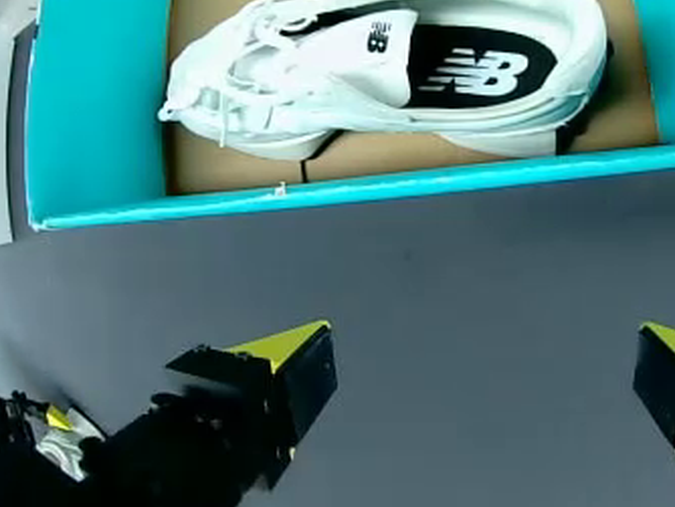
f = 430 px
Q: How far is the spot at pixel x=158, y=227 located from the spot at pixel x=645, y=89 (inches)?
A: 16.5 inches.
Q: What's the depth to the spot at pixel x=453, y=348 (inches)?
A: 11.7 inches.
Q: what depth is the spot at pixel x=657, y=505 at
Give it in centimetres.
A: 26.4 centimetres.
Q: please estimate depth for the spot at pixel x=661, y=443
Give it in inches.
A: 10.0 inches.
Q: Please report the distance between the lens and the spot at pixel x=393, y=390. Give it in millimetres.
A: 322 millimetres.
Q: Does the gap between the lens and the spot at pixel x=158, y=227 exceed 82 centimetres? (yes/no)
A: No.
